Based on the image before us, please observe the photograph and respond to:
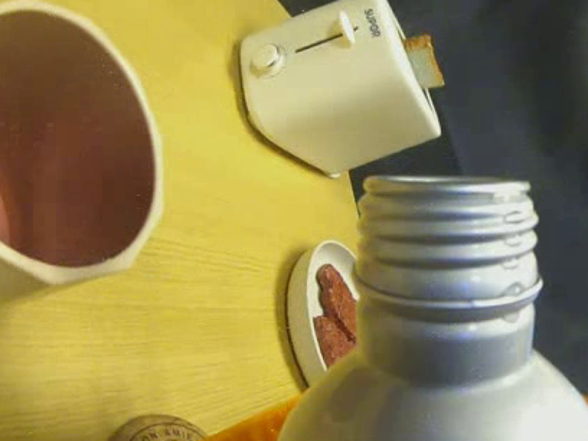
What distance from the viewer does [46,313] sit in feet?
0.686

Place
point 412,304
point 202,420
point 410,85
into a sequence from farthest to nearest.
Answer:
point 410,85 > point 202,420 > point 412,304

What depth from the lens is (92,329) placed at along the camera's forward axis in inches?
9.05

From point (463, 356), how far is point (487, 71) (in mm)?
796

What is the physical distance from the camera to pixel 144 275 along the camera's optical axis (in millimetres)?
282

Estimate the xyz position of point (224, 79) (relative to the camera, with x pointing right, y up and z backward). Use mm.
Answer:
(-81, 166, -480)

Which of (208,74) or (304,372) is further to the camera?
(208,74)

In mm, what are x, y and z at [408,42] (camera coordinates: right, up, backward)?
(121, 236, -498)

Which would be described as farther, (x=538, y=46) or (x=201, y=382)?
(x=538, y=46)

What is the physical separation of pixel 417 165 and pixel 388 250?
0.708 metres

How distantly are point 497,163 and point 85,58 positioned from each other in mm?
679

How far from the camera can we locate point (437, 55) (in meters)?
0.778

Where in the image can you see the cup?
(7, 156)

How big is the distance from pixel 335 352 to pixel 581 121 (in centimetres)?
59.1

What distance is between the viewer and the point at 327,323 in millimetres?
399

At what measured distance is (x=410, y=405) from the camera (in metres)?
0.072

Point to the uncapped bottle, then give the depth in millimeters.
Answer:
[440, 437], 67 millimeters

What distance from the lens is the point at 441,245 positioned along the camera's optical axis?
0.233ft

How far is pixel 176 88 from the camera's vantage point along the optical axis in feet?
1.310
